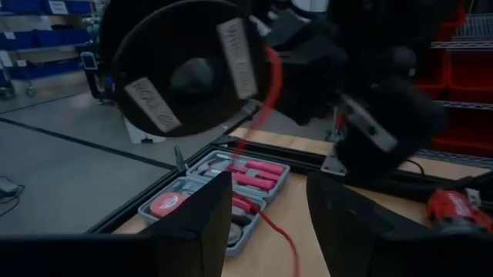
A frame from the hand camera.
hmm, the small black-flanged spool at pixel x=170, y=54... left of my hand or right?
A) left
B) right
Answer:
A
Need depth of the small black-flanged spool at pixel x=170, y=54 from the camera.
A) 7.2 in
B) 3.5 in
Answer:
B
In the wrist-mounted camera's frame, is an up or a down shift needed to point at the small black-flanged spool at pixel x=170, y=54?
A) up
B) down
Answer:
A
